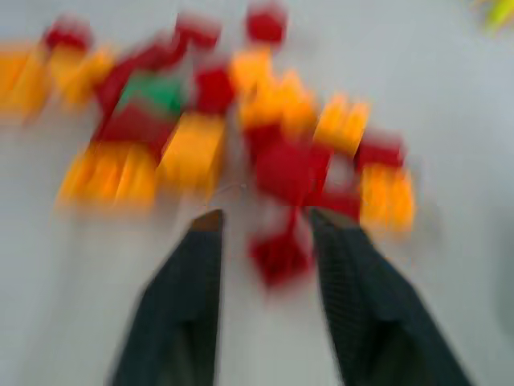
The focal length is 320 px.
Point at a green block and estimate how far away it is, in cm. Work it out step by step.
Location: (157, 90)
Opposite edges: (124, 90), (184, 96)
Span in the image = √((184 - 124)² + (96 - 90)²) = 60 px
Physical span ≈ 3.7 cm
Distance = focal length × physical span / span in the image = 320 × 3.7 / 60 = 19.7 cm
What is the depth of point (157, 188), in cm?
19.3
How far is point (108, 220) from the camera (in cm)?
17.9
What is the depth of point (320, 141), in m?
0.20
